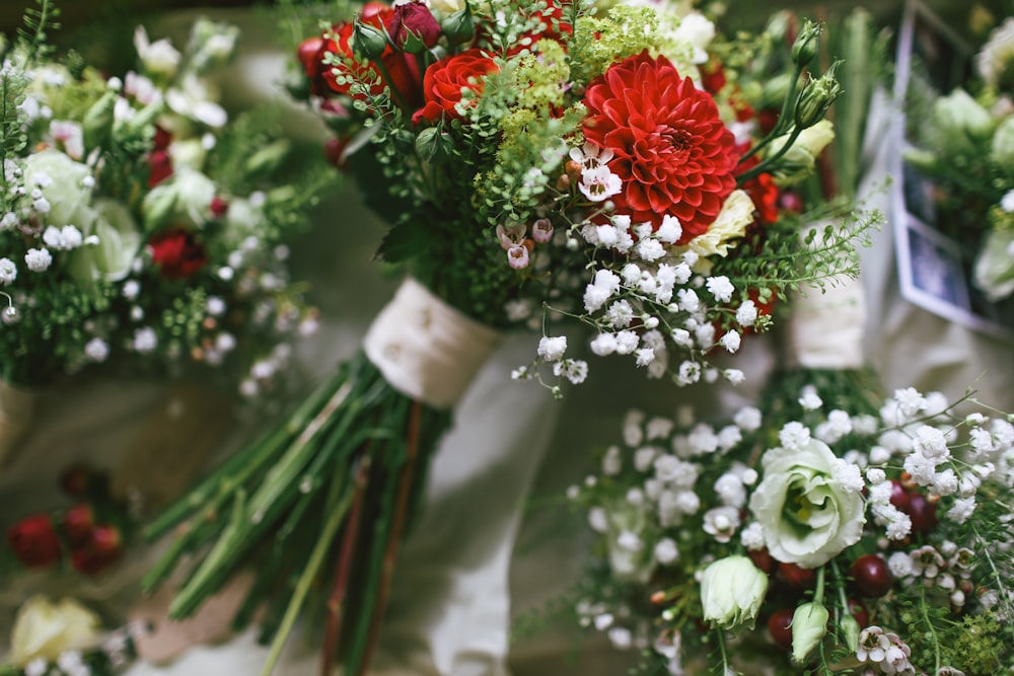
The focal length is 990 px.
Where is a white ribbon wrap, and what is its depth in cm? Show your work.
Location: (828, 325)
Edges: (818, 368), (823, 224)
Apparent size = sqrt((823 - 818)^2 + (368 - 224)^2) = 144 px
Physical size ≈ 7.0 cm
Depth = focal length * physical size / apparent size = 990 * 7.0 / 144 = 48.1 cm
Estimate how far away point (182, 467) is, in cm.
55.8
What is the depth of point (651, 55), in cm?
37.8
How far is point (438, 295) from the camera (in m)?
0.467
